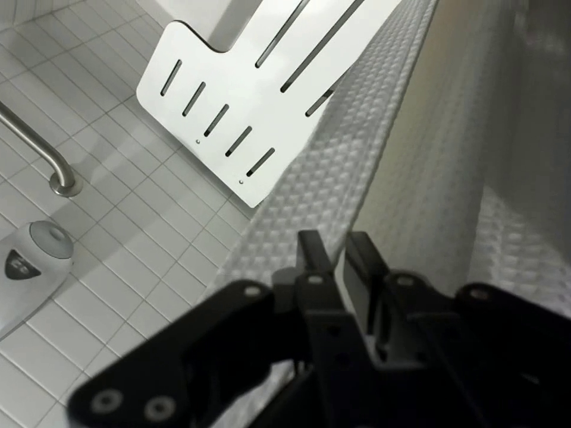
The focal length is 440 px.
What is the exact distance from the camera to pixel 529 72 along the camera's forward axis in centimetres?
38.7

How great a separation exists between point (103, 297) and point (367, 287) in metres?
1.03

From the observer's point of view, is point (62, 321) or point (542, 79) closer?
point (542, 79)

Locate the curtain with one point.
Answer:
[420, 196]

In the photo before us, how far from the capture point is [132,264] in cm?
112.6

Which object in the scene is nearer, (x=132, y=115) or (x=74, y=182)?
(x=74, y=182)

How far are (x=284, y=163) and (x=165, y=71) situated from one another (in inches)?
17.13

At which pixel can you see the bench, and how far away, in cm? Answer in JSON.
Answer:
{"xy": [254, 98], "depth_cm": 117.6}

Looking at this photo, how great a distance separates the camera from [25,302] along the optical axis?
84.2 centimetres

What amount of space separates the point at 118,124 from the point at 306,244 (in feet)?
4.25

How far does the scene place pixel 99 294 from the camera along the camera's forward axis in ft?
3.39

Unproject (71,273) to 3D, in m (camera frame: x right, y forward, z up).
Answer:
(-0.517, 1.019, -0.143)

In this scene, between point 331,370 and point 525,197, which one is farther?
point 525,197

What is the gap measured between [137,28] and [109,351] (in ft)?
3.68

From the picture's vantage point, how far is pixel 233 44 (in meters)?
1.10

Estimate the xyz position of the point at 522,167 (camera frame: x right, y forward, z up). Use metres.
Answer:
(0.151, 0.290, 0.030)

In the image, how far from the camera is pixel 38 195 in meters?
1.06

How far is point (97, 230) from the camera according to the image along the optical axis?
1110 mm

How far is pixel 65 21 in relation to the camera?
1346 mm
